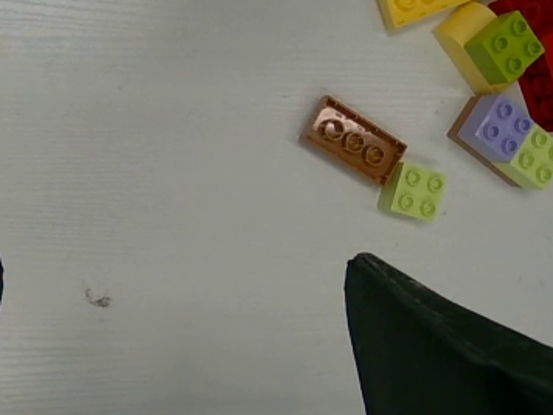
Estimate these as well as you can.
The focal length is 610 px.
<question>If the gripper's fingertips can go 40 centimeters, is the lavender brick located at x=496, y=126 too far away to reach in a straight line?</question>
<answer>No.</answer>
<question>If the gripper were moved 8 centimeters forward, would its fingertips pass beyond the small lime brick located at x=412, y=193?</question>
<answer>No.</answer>
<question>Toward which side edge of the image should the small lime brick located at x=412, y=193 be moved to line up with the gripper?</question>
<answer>Left.</answer>
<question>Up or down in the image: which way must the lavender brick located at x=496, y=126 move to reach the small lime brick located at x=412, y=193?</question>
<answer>Down.</answer>
